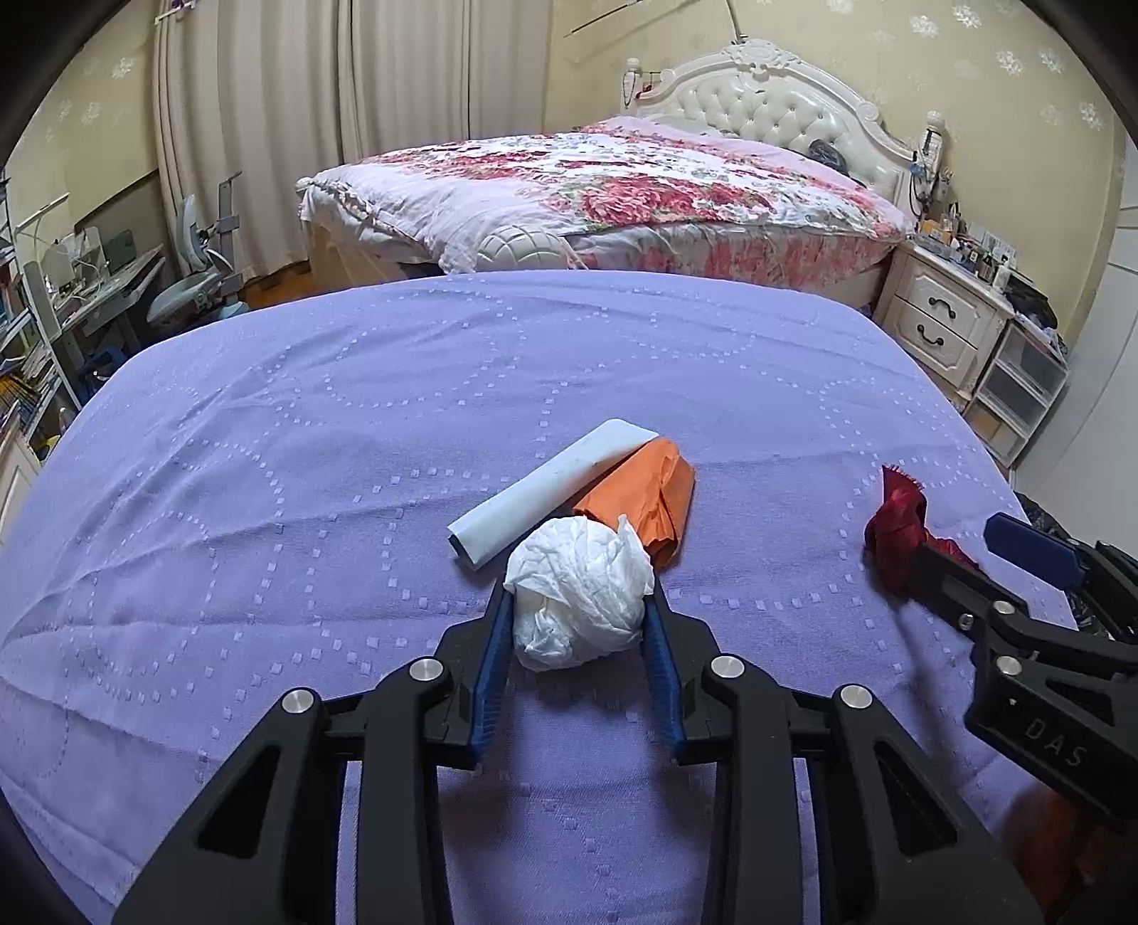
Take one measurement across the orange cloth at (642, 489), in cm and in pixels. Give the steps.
Actual span ≈ 3.1 cm
Opposite edges: (612, 470), (686, 519)
Span in pixels = √((686 - 612)² + (519 - 470)²) = 89 px
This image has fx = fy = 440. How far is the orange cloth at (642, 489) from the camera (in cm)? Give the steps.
Distance from the camera = focal length · actual span / span in pixels = 440 · 3.1 / 89 = 15.3 cm
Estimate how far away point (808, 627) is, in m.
0.126
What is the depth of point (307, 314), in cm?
27.2
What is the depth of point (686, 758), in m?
0.065
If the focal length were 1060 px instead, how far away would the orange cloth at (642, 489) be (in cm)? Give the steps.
Distance from the camera = focal length · actual span / span in pixels = 1060 · 3.1 / 89 = 36.9 cm
